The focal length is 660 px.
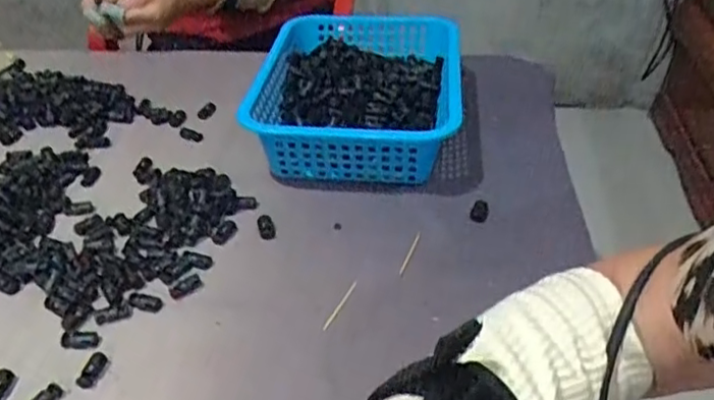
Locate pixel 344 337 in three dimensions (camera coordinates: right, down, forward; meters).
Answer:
(-0.010, 0.110, 0.527)

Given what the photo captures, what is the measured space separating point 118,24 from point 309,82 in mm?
368

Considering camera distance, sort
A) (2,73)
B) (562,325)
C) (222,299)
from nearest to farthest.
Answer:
1. (562,325)
2. (222,299)
3. (2,73)

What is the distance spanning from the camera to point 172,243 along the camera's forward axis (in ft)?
2.00

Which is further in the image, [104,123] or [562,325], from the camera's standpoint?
[104,123]

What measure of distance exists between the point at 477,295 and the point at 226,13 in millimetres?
682

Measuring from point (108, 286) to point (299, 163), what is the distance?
0.22 meters

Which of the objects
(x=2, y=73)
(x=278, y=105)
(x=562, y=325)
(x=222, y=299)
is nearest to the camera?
(x=562, y=325)

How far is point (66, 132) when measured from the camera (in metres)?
0.78

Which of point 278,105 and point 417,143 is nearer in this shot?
point 417,143

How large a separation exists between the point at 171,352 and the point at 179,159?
0.28 meters

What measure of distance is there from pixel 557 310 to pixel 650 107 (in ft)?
6.08

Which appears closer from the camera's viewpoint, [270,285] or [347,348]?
[347,348]

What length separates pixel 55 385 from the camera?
48.1cm

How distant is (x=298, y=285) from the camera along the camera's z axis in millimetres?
577

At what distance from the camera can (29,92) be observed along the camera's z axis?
2.736ft

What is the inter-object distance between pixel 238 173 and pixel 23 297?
0.24 m

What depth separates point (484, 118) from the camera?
2.783 ft

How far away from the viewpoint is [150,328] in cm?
53.3

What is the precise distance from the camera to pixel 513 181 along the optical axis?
0.77 m

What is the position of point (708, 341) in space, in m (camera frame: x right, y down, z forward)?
(0.134, 0.054, 0.254)

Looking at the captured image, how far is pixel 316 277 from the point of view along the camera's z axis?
0.58 meters

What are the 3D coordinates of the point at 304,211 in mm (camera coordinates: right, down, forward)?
(-52, 11, 652)
